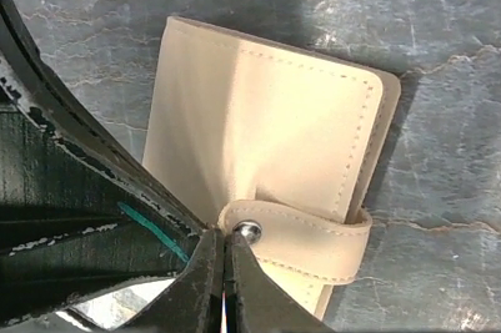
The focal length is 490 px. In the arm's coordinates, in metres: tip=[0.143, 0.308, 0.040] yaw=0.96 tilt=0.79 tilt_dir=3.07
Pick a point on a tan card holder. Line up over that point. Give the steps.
Tan card holder: pixel (266, 134)
Where the gripper would land: (262, 217)
Gap right in the image ≈ 0.010 m
Gap up in the image ≈ 0.033 m
Image right, in the arm's axes = (cos(yaw), sin(yaw)) = (cos(0.96), sin(0.96)) = (0.574, 0.819)
Image up, in the arm's axes = (-sin(yaw), cos(yaw)) = (-0.819, 0.574)
Move = gap right × image right + gap up × image up = 0.010 × (0.574, 0.819) + 0.033 × (-0.819, 0.574) = (-0.021, 0.027) m
New position = tip + move = (0.143, 0.308) + (-0.021, 0.027) = (0.122, 0.335) m
Distance to move = √((-0.021)² + 0.027²) = 0.034 m
Lined up already (within 0.02 m)? 0.034 ≥ 0.02, so no
